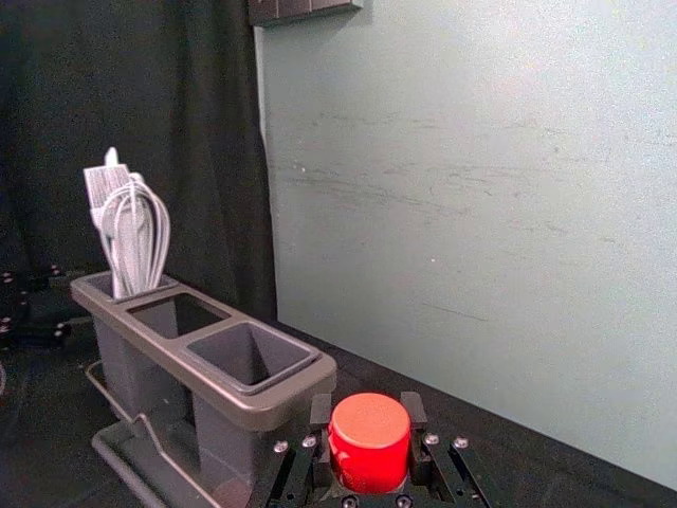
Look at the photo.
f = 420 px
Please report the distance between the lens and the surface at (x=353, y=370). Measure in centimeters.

49.3 cm.

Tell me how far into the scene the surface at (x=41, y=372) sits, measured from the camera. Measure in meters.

0.474 m.

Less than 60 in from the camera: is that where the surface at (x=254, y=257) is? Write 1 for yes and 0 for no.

1

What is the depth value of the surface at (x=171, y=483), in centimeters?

33.0 cm.

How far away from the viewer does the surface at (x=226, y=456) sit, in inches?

9.2 in.

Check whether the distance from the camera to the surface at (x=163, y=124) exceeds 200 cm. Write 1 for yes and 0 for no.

0

